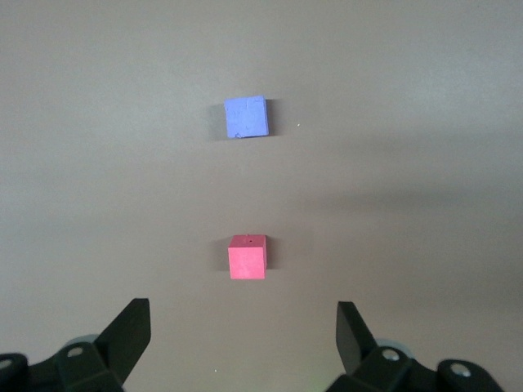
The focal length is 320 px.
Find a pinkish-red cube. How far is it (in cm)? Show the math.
Position in the image: (246, 258)
Endpoints: (247, 234), (247, 279)
Size in pixels = 279 − 234 = 45 px
True size ≈ 8.1 cm
Depth = focal length × true size ÷ size in pixels = 320 × 8.1 ÷ 45 = 57.6 cm
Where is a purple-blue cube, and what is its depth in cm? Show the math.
Position in the image: (246, 118)
Endpoints: (226, 119), (267, 115)
Size in pixels = √((267 − 226)² + (119 − 115)²) = 41 px
True size ≈ 6.4 cm
Depth = focal length × true size ÷ size in pixels = 320 × 6.4 ÷ 41 = 50.0 cm
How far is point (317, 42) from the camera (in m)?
0.51
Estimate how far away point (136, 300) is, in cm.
16.0
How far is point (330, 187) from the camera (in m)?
0.56
